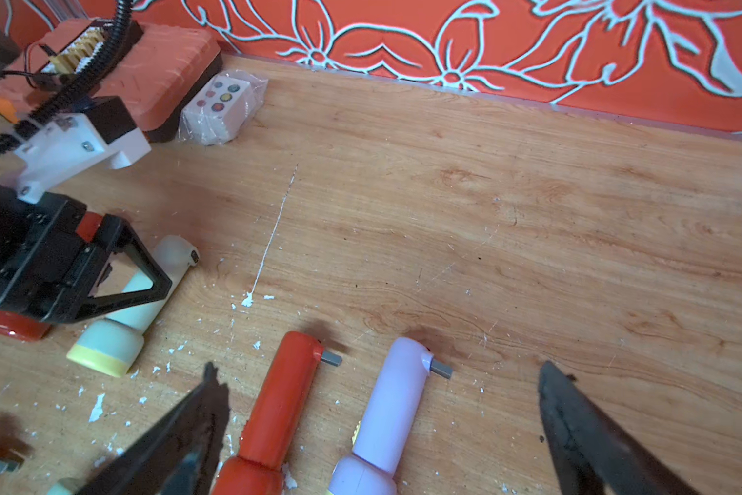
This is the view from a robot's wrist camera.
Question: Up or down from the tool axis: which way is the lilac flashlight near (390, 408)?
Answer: down

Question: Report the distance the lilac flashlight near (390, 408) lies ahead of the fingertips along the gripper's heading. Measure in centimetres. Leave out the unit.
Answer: 9.6

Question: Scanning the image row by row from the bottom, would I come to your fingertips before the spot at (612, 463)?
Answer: no

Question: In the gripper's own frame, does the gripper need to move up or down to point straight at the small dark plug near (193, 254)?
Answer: down

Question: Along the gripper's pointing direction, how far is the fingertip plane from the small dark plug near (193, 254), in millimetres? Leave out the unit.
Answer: 226

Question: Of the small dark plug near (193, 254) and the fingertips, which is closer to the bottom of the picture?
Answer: the fingertips

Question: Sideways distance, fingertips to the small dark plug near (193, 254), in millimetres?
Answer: left: 203

